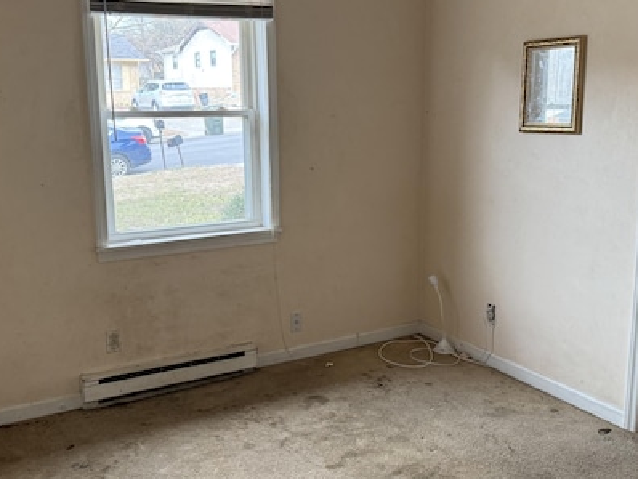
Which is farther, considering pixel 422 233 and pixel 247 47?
pixel 422 233

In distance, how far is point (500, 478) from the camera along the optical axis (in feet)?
9.16

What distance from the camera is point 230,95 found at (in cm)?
369

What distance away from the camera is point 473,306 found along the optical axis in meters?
4.07

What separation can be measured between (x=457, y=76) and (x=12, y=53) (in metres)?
2.32

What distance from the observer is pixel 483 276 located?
13.0 feet

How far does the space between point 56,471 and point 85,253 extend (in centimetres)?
102

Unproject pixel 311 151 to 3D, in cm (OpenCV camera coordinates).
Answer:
(-4, -50, 389)

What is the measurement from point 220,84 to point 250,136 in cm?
32

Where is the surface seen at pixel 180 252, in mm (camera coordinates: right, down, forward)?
(-722, 67, 3629)

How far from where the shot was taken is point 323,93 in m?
3.86

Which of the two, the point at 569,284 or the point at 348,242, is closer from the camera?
the point at 569,284

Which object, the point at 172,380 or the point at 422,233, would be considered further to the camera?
the point at 422,233

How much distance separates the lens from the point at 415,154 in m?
4.27

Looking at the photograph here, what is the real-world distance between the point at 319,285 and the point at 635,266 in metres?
1.74

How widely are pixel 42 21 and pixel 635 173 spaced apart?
273cm

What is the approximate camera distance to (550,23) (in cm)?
334

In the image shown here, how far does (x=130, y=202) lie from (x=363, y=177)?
135cm

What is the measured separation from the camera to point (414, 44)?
161 inches

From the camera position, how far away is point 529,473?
282 centimetres

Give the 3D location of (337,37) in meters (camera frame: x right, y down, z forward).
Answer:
(0.10, -1.12, 3.84)
